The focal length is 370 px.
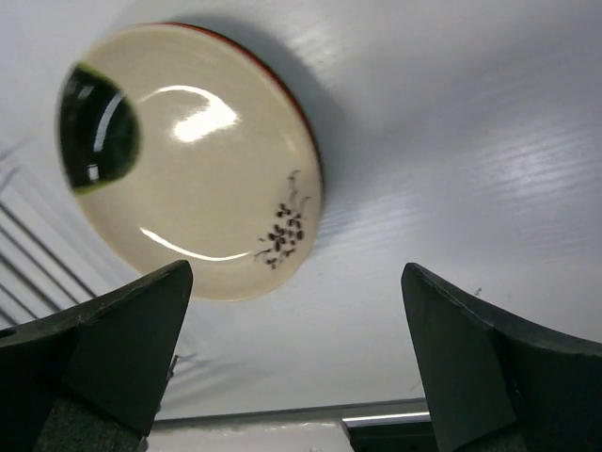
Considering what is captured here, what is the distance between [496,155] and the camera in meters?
0.17

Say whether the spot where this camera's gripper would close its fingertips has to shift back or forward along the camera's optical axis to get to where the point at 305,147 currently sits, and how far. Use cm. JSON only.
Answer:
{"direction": "forward", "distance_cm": 4.0}

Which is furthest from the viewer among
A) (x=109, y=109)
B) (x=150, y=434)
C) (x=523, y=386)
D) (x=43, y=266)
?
(x=150, y=434)

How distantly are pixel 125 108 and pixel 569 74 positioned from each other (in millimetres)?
216

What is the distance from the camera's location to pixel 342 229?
0.697ft

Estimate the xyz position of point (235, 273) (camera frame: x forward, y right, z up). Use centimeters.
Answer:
(23.5, -4.7, -3.2)

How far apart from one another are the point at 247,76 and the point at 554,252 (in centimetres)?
18.0

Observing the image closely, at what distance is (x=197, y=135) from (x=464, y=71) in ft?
0.46

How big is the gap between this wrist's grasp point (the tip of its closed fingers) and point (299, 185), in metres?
0.07

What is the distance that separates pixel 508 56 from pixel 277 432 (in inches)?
12.67

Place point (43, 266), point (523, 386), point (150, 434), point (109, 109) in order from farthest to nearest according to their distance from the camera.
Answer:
point (150, 434) → point (43, 266) → point (109, 109) → point (523, 386)

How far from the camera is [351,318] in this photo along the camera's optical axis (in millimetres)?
243

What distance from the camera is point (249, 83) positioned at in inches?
7.24

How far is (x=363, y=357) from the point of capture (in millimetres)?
257

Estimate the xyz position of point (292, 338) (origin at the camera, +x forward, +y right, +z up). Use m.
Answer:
(0.265, -0.012, -0.083)

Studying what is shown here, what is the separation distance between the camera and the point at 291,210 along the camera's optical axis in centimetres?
20.8

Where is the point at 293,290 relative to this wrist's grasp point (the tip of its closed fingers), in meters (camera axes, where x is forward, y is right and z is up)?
(0.094, -0.005, -0.025)

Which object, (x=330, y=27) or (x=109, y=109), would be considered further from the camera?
(x=109, y=109)

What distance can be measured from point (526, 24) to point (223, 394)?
328 mm

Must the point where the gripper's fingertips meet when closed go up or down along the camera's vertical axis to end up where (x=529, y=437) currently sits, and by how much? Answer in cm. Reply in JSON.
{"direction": "down", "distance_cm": 2.0}

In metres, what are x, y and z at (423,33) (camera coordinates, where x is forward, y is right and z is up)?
(0.157, 0.049, 0.081)

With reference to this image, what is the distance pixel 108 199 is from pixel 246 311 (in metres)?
0.12

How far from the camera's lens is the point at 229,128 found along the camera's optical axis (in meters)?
0.20

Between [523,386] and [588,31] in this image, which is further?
[588,31]

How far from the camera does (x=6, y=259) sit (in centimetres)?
30.1

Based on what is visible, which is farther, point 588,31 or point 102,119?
point 102,119

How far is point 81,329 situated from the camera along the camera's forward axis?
0.08m
